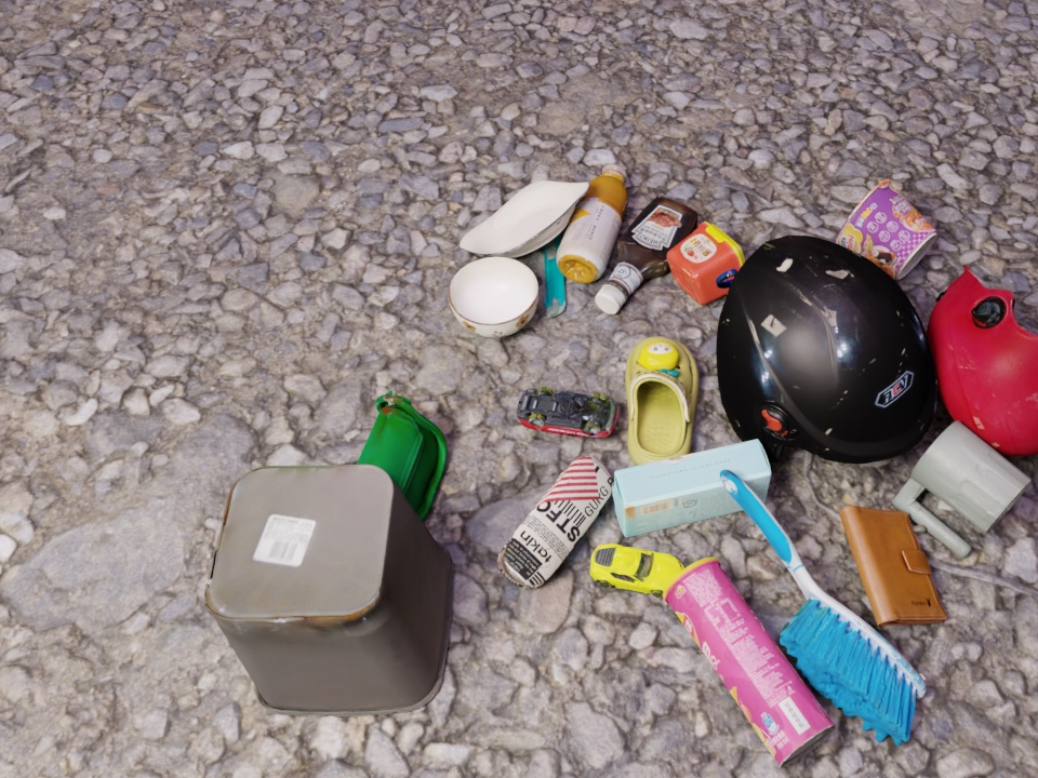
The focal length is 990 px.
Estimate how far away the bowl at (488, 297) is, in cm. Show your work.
Edge pixels: (448, 297), (539, 297)
Physical size across the view ≈ 11.6 cm
Size in the image = 539 − 448 = 91 px
Distance from the camera = focal length × physical size / size in the image = 990 × 11.6 / 91 = 126.2 cm
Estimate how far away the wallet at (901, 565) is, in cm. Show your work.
Edge pixels: (872, 508), (913, 624)
Physical size across the view ≈ 13.4 cm
Size in the image = √((913 − 872)² + (624 − 508)²) = 123 px
Distance from the camera = focal length × physical size / size in the image = 990 × 13.4 / 123 = 107.9 cm
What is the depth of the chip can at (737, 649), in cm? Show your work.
Edge pixels: (684, 568), (808, 748)
Physical size across the view ≈ 22.3 cm
Size in the image = √((808 − 684)² + (748 − 568)²) = 219 px
Distance from the camera = focal length × physical size / size in the image = 990 × 22.3 / 219 = 100.8 cm
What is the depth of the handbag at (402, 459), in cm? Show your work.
Edge pixels: (389, 391), (422, 520)
Physical size across the view ≈ 14.8 cm
Size in the image = √((422 − 389)² + (520 − 391)²) = 133 px
Distance from the camera = focal length × physical size / size in the image = 990 × 14.8 / 133 = 110.2 cm
